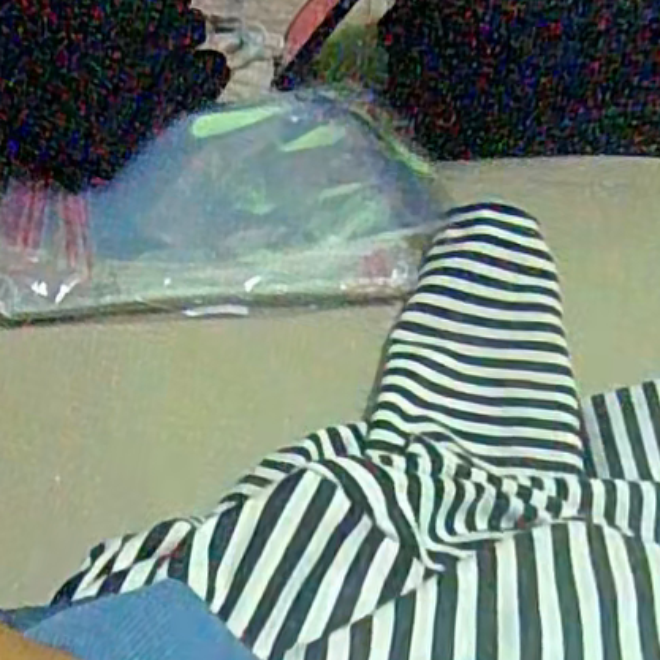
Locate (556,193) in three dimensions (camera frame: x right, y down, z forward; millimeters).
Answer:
(163, -100, 697)

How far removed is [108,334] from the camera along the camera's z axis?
58.5 centimetres

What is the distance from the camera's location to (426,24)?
75.3 centimetres

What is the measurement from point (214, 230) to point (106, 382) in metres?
0.125

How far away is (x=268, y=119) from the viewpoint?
67.6cm

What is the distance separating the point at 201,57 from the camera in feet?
2.314

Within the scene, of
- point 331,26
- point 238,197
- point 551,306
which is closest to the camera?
point 551,306

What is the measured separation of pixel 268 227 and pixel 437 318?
131 millimetres

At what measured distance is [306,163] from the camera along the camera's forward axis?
65.4 cm

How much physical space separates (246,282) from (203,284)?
1.07 inches

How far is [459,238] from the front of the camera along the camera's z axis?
1.962ft

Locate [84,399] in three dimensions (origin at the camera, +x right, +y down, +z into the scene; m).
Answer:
(-0.160, 0.045, 0.592)

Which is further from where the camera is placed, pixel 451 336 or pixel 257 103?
pixel 257 103

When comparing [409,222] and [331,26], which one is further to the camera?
[331,26]

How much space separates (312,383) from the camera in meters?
0.592

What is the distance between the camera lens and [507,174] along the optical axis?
0.692 metres

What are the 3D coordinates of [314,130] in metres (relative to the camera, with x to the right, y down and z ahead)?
(-0.012, -0.144, 0.669)

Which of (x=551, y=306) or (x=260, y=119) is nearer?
(x=551, y=306)

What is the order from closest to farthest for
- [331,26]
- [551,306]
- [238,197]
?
1. [551,306]
2. [238,197]
3. [331,26]

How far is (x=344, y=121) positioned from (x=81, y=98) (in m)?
0.223

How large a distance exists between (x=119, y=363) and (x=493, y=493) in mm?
291

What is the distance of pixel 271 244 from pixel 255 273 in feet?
0.103

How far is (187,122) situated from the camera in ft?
2.239
